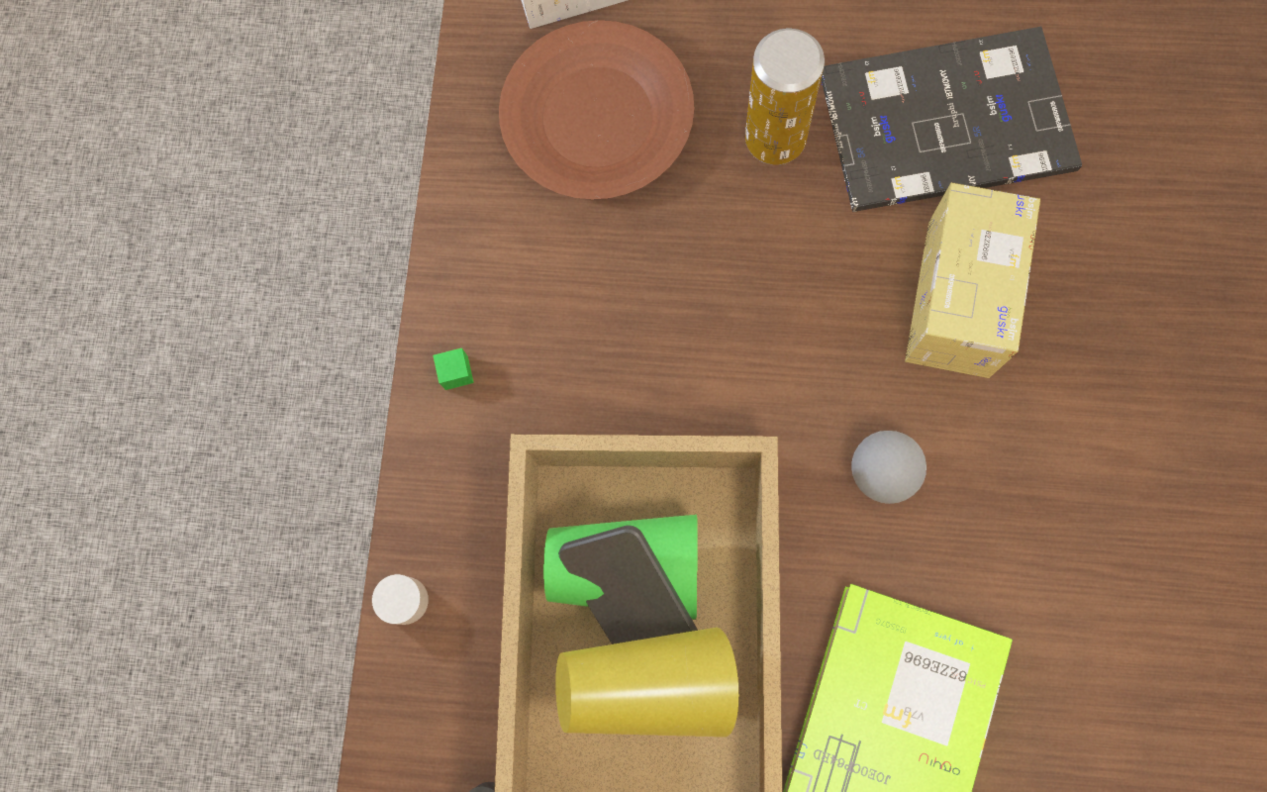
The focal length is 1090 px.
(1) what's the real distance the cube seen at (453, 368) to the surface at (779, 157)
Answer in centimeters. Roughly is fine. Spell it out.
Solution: thirty-three centimetres
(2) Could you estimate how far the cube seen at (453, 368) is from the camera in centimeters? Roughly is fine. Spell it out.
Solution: eighty-nine centimetres
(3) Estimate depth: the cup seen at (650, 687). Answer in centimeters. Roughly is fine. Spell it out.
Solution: seventy-two centimetres
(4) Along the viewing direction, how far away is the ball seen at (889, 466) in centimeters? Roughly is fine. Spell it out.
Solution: eighty-two centimetres
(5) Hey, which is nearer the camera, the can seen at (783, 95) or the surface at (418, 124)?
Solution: the can seen at (783, 95)
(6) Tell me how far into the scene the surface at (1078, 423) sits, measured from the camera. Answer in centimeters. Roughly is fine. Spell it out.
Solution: eighty-eight centimetres
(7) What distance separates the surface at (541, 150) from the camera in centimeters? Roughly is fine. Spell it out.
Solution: ninety-four centimetres
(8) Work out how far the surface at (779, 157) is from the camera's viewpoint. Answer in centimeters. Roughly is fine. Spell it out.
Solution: ninety-two centimetres
